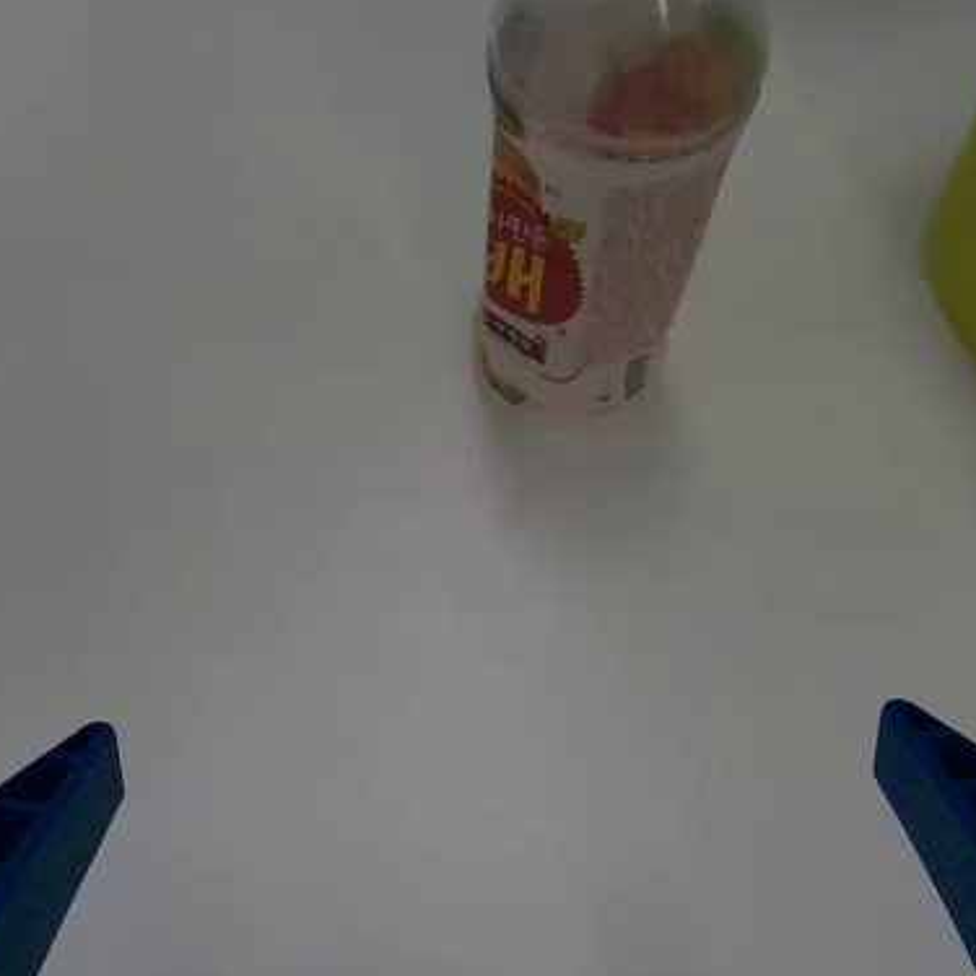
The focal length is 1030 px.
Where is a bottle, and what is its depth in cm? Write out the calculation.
Position in the image: (611, 190)
Opposite edges: (490, 66), (762, 81)
Size in the image = sqrt((762 - 490)^2 + (81 - 66)^2) = 272 px
Actual size ≈ 6.4 cm
Distance from the camera = focal length * actual size / size in the image = 1030 * 6.4 / 272 = 24.2 cm
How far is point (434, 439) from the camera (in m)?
0.35
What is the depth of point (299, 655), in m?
0.31
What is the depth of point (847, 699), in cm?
32.2
